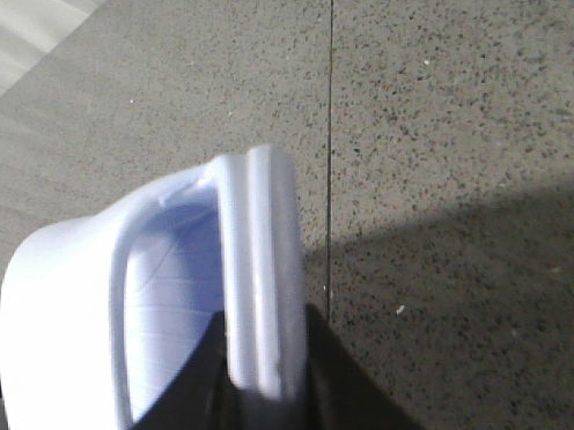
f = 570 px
Pixel (x=79, y=31) is at a depth of 71.7cm.
Relative to the camera, pixel (x=308, y=318) sits at a depth of 10.7cm.
The camera depth at pixel (x=22, y=167) is 69.0cm.
The camera is separated from pixel (x=343, y=173) by 32.0cm.
When pixel (x=4, y=224) and pixel (x=458, y=262) are compared by distance to the camera, the closer is pixel (x=458, y=262).
